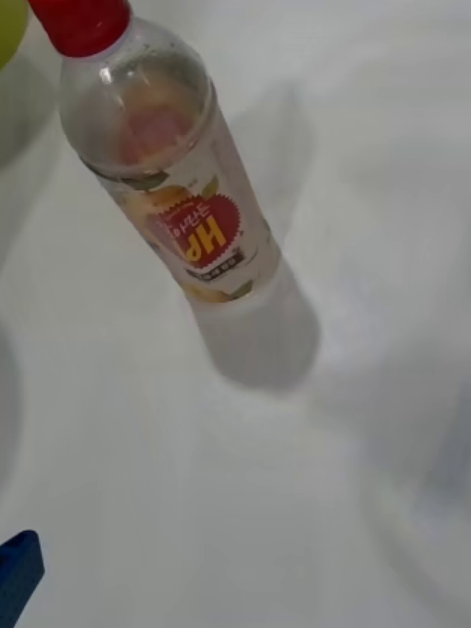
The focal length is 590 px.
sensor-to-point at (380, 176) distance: 39.0 centimeters
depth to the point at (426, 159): 38.6 centimeters
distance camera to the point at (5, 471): 38.0 centimeters
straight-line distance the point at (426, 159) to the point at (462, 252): 7.1 centimeters
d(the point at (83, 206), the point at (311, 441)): 24.4 centimeters
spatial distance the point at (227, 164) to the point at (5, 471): 24.3 centimeters
